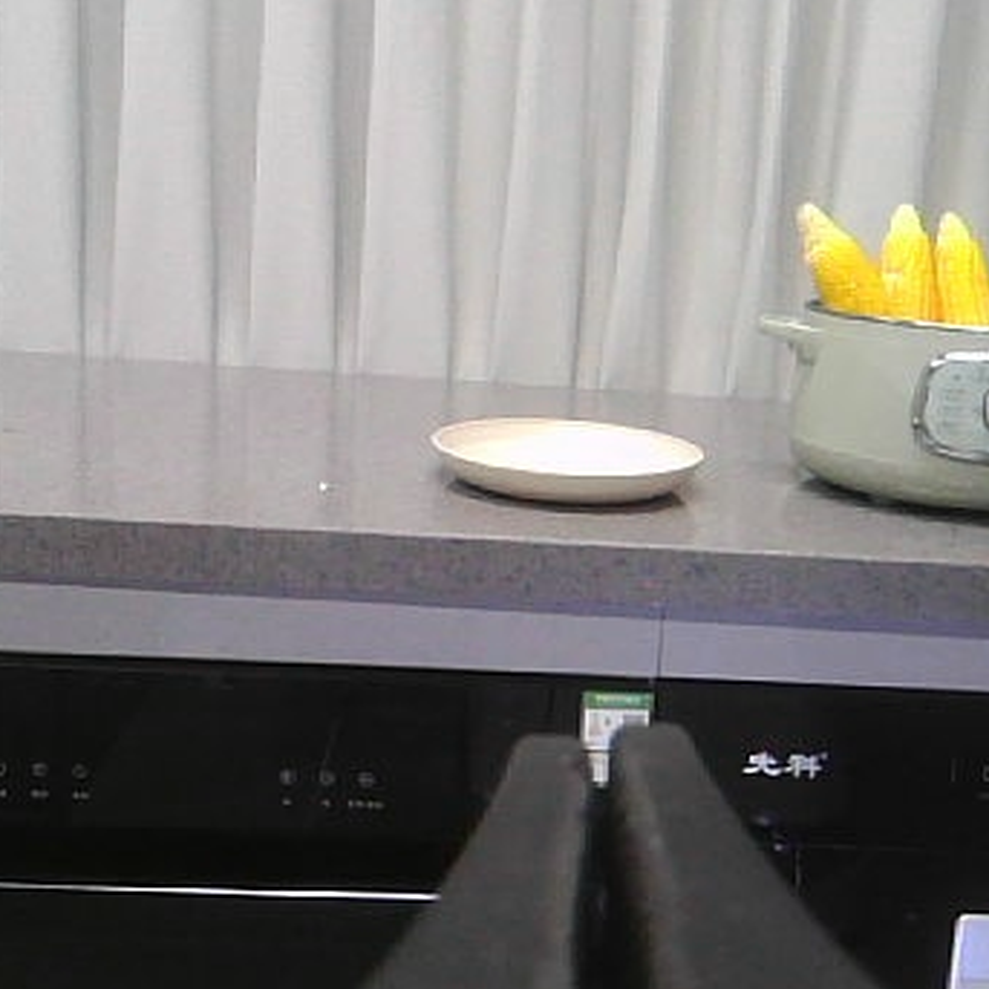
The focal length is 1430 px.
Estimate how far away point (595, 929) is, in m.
0.107
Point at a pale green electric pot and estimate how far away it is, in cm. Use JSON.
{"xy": [909, 410], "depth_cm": 95.6}
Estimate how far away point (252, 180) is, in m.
1.456
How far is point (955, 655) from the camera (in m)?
0.893
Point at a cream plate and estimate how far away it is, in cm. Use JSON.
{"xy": [578, 477], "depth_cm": 91.7}
